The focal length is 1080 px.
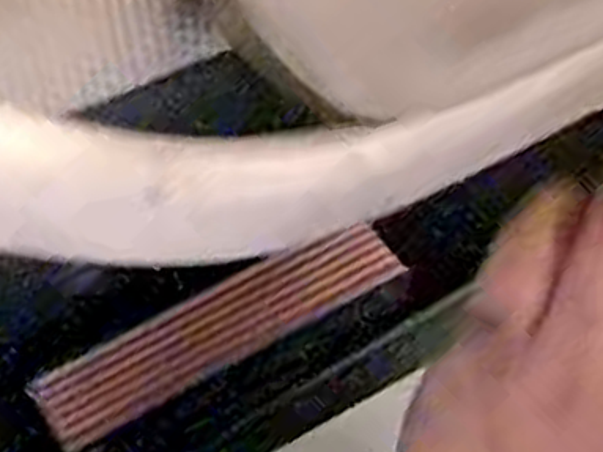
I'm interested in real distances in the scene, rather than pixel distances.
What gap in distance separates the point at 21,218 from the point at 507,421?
0.14 meters

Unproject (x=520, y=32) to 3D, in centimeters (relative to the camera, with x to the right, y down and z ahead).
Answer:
(6.4, -5.6, 32.1)

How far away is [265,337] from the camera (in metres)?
0.49

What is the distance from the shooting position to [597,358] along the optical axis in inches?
10.71

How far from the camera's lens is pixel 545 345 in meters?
0.28

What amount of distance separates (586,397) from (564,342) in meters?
0.01

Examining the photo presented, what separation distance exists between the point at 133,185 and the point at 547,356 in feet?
0.37

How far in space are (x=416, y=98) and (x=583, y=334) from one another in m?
0.08

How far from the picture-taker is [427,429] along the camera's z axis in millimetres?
295

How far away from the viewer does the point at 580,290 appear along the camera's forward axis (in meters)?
0.28

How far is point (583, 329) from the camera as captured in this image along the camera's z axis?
27.3 centimetres

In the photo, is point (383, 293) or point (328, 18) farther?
point (383, 293)

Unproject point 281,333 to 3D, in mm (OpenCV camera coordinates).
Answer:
(-10, 49, 493)

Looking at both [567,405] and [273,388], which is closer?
[567,405]

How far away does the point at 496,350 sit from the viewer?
0.28 metres

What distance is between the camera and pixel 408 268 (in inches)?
19.60

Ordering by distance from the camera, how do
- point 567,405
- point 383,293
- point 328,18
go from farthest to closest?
point 383,293, point 328,18, point 567,405

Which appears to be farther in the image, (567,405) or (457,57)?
(457,57)

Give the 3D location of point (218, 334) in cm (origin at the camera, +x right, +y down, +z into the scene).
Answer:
(-3.8, 4.9, 48.6)

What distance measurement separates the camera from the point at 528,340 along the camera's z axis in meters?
0.28

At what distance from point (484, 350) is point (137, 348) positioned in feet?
0.73

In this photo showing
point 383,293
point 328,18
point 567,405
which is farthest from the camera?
point 383,293

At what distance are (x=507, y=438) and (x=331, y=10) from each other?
126 mm
